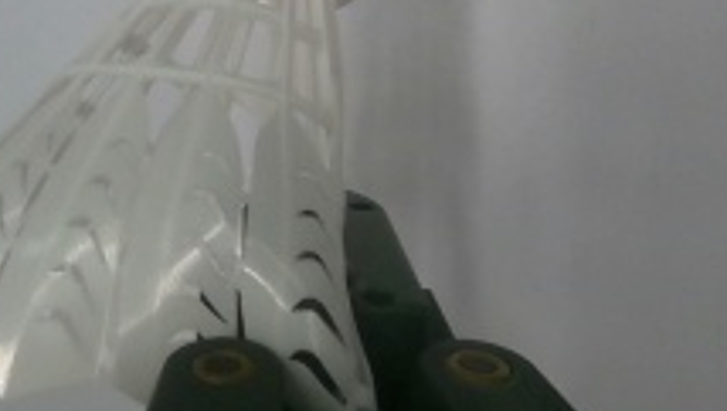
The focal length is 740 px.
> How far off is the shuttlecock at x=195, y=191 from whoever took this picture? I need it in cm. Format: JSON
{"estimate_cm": 7}
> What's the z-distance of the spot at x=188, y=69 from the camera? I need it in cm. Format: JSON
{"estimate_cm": 7}
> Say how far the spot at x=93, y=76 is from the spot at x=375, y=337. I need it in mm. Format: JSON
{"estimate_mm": 41}
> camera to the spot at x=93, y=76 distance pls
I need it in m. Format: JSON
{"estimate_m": 0.07}
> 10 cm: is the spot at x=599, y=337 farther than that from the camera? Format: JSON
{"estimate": true}
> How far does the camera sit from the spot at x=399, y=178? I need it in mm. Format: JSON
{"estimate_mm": 173}
